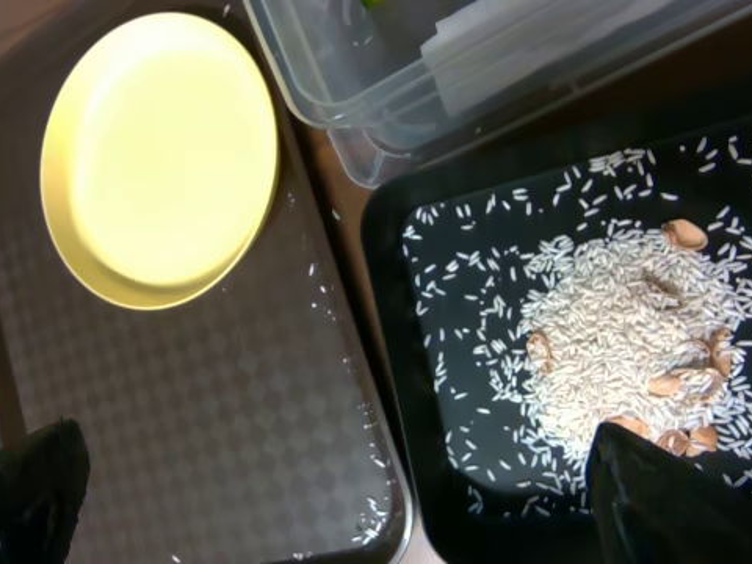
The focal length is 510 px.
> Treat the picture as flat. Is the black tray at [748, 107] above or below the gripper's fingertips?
Above.
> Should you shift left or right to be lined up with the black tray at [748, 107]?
Right.
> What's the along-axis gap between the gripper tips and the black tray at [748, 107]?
6 in.
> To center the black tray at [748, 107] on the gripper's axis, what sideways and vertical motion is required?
7 in right; 2 in up.
